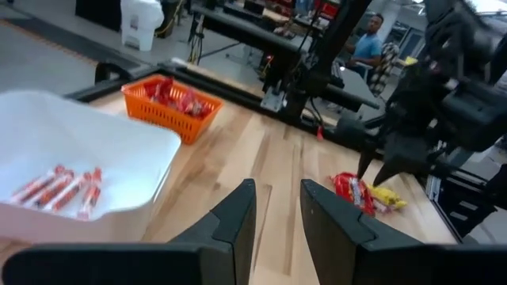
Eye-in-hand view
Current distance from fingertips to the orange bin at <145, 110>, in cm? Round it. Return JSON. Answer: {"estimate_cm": 39}
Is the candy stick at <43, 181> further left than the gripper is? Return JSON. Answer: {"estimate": true}
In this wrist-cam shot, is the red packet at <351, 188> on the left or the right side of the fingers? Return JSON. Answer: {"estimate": "right"}
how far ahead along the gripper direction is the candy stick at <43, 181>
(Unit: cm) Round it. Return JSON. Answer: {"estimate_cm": 15}
